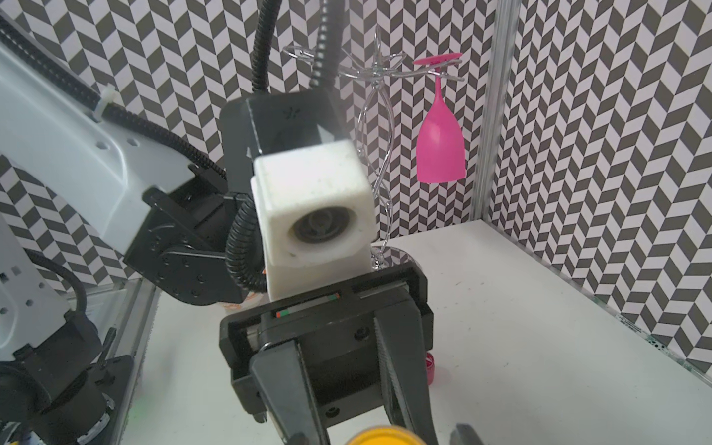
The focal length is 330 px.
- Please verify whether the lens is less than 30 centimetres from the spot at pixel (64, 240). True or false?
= False
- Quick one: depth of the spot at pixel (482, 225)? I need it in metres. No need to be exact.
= 0.83
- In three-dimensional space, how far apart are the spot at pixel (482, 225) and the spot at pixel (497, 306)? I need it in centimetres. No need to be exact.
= 30
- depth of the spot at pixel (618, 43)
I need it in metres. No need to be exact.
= 0.49
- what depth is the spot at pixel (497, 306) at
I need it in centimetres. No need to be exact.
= 56
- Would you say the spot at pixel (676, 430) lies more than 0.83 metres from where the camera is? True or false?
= False
